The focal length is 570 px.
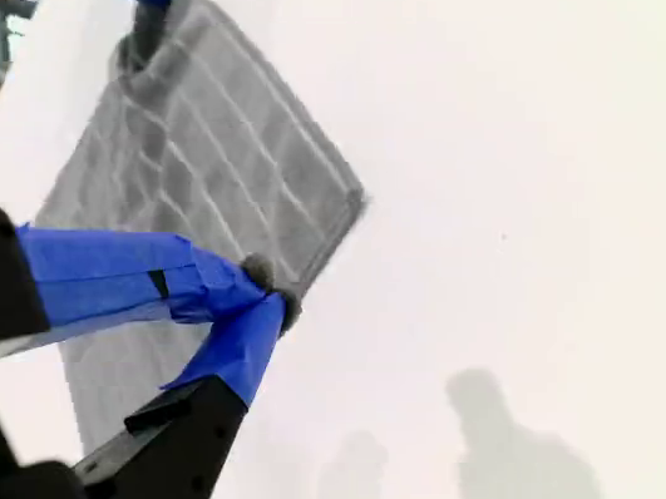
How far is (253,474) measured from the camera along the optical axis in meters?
0.29

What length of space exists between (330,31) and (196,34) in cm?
11.4

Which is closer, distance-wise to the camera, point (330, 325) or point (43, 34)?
point (330, 325)

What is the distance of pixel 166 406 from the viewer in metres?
0.10

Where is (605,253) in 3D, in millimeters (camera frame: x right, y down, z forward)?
(86, 1, 183)

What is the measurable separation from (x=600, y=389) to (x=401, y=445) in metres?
0.08

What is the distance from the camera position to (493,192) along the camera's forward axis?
21.1cm

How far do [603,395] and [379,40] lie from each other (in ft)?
0.57

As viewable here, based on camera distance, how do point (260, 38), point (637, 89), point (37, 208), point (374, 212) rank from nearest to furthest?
point (637, 89) < point (374, 212) < point (260, 38) < point (37, 208)

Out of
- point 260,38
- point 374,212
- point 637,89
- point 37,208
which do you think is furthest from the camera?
point 37,208

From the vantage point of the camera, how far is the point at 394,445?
234 millimetres

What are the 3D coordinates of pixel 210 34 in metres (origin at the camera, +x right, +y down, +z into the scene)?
(-0.076, -0.132, 0.346)

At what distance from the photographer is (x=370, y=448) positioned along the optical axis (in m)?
0.24

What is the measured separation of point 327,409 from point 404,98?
0.14 m

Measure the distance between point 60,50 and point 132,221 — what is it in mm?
242

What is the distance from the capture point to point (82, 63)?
490 mm

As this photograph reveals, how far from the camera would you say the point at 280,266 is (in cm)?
28.6

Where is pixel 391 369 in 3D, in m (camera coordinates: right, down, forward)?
(0.024, 0.050, 0.236)

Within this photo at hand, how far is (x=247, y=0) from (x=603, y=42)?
218mm

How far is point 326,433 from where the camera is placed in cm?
25.9

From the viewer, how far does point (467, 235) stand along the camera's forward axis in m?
0.22

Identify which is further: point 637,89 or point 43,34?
point 43,34
